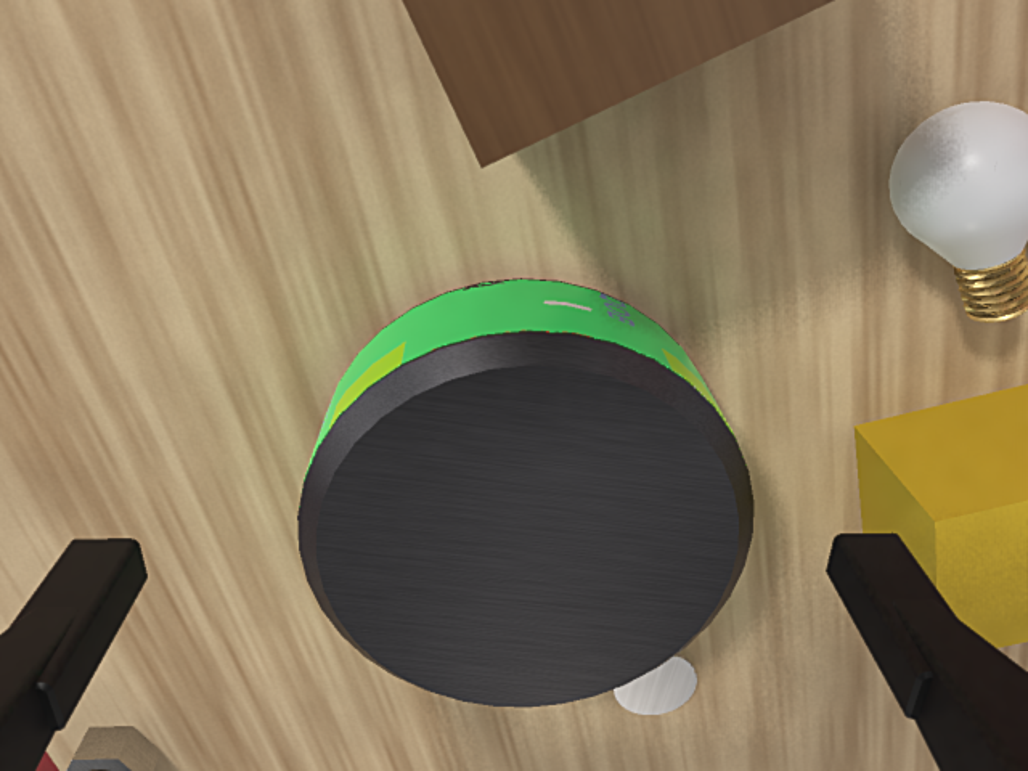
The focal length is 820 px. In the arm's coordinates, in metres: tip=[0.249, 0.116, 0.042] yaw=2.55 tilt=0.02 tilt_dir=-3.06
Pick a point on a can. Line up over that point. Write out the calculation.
Can: at (524, 497)
Spot straight below the gripper: (488, 464)
Gap right in the image ≈ 0.006 m
Gap up in the image ≈ -0.007 m
Image right, in the arm's axes = (cos(yaw), sin(yaw)) = (cos(2.55), sin(2.55)) = (-0.830, 0.558)
Image up, in the arm's axes = (-sin(yaw), cos(yaw)) = (-0.558, -0.830)
Move = gap right × image right + gap up × image up = 0.006 × (-0.830, 0.558) + (-0.007) × (-0.558, -0.830) = (-0.001, 0.009) m
Goal = tip + move = (0.249, 0.116) + (-0.001, 0.009) = (0.248, 0.125) m
Distance to move = √((-0.001)² + 0.009²) = 0.009 m
Lined up before the move (within 0.02 m)? 0.009 < 0.02, so yes
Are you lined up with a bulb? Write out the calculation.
Bulb: at (970, 201)
Spot straight below the gripper: (488, 464)
Gap right in the image ≈ 0.080 m
Gap up in the image ≈ 0.043 m
Image right, in the arm's axes = (cos(yaw), sin(yaw)) = (cos(2.55), sin(2.55)) = (-0.830, 0.558)
Image up, in the arm's axes = (-sin(yaw), cos(yaw)) = (-0.558, -0.830)
Move = gap right × image right + gap up × image up = 0.080 × (-0.830, 0.558) + 0.043 × (-0.558, -0.830) = (-0.090, 0.009) m
Goal = tip + move = (0.249, 0.116) + (-0.090, 0.009) = (0.159, 0.125) m
Distance to move = √((-0.090)² + 0.009²) = 0.090 m
Lined up (within 0.02 m)? 0.090 ≥ 0.02, so no
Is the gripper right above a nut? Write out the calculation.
Nut: at (114, 750)
Spot straight below the gripper: (488, 464)
Gap right in the image ≈ -0.093 m
Gap up in the image ≈ -0.100 m
Image right, in the arm's axes = (cos(yaw), sin(yaw)) = (cos(2.55), sin(2.55)) = (-0.830, 0.558)
Image up, in the arm's axes = (-sin(yaw), cos(yaw)) = (-0.558, -0.830)
Move = gap right × image right + gap up × image up = -0.093 × (-0.830, 0.558) + (-0.100) × (-0.558, -0.830) = (0.133, 0.031) m
Goal = tip + move = (0.249, 0.116) + (0.133, 0.031) = (0.382, 0.147) m
Distance to move = √(0.133² + 0.031²) = 0.137 m
Lined up (within 0.02 m)? 0.137 ≥ 0.02, so no
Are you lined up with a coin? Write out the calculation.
Coin: at (659, 688)
Spot straight below the gripper: (488, 464)
Gap right in the image ≈ 0.044 m
Gap up in the image ≈ -0.089 m
Image right, in the arm's axes = (cos(yaw), sin(yaw)) = (cos(2.55), sin(2.55)) = (-0.830, 0.558)
Image up, in the arm's axes = (-sin(yaw), cos(yaw)) = (-0.558, -0.830)
Move = gap right × image right + gap up × image up = 0.044 × (-0.830, 0.558) + (-0.089) × (-0.558, -0.830) = (0.013, 0.098) m
Goal = tip + move = (0.249, 0.116) + (0.013, 0.098) = (0.262, 0.214) m
Distance to move = √(0.013² + 0.098²) = 0.099 m
Lined up (within 0.02 m)? 0.099 ≥ 0.02, so no
